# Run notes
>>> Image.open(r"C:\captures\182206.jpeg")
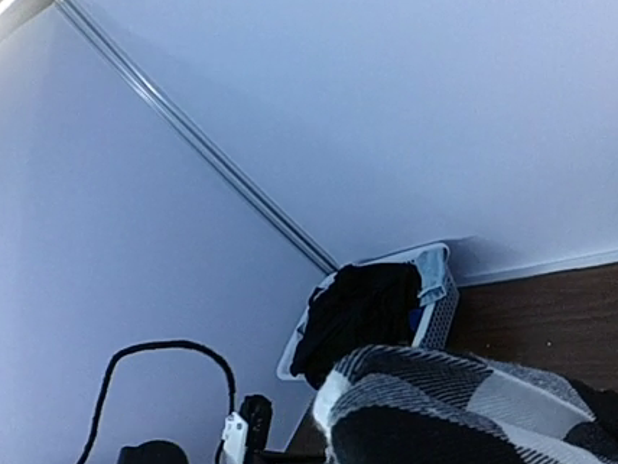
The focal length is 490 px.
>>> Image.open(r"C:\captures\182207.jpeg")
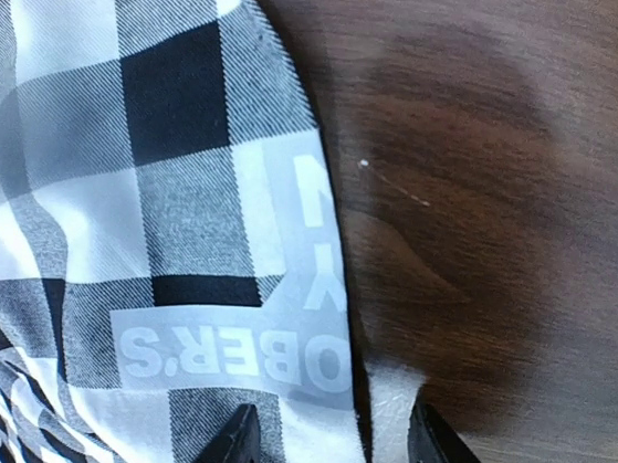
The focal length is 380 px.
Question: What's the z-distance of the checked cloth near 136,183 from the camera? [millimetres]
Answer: ~101mm

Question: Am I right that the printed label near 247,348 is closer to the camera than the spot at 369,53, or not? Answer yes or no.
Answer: no

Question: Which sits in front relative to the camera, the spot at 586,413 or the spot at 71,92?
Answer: the spot at 586,413

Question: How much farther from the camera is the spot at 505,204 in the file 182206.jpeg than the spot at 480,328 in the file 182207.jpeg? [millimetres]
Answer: 630mm

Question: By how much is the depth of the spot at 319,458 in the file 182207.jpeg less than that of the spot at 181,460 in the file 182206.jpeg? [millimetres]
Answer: 307mm

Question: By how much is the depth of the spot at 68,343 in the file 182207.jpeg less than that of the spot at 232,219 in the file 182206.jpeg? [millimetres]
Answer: 916mm

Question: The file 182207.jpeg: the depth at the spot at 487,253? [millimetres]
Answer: ~78mm

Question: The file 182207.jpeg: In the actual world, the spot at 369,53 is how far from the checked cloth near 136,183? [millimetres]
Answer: ~73mm

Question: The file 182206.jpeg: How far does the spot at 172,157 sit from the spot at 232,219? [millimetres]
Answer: ~176mm

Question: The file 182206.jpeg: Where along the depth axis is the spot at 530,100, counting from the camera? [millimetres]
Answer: ~558mm

